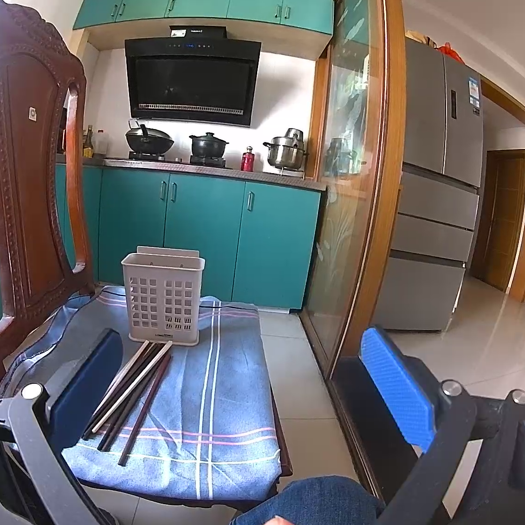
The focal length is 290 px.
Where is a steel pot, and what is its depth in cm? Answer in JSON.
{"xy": [288, 148], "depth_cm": 180.4}
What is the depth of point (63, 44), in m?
0.387
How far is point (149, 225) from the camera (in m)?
1.555
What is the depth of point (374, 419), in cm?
84.1
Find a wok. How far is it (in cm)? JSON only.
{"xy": [149, 139], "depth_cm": 156.5}
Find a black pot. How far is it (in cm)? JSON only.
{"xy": [209, 144], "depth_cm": 166.9}
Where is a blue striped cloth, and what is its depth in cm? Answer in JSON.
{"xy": [220, 392], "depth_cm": 37.8}
